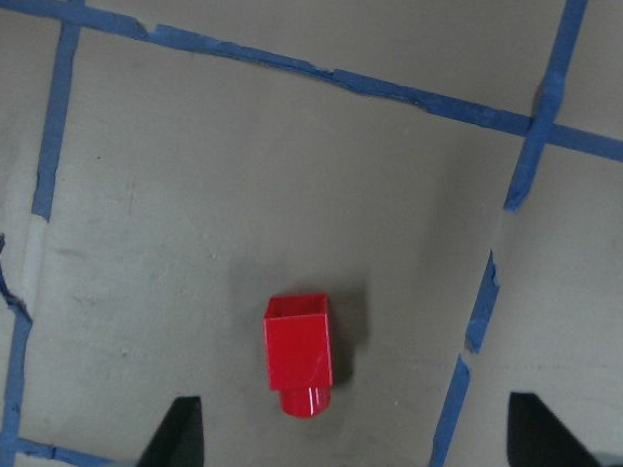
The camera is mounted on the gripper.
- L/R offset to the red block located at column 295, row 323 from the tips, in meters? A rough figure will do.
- 0.02 metres to the left, approximately.
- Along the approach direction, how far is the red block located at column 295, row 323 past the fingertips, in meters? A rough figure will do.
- Approx. 0.08 metres.
